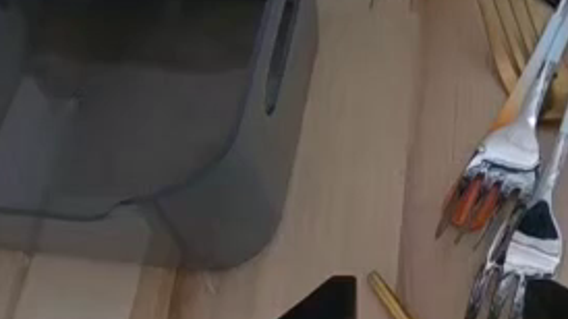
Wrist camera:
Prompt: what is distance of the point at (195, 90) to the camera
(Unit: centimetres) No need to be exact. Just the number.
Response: 28

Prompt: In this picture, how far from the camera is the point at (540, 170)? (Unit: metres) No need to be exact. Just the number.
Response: 0.24

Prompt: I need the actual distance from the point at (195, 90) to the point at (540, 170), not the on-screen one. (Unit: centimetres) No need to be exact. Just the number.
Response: 14

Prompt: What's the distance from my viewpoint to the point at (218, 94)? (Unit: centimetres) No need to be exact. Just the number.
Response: 28

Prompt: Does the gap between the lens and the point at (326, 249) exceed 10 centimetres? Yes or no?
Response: yes

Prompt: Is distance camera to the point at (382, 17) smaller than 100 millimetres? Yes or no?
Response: no

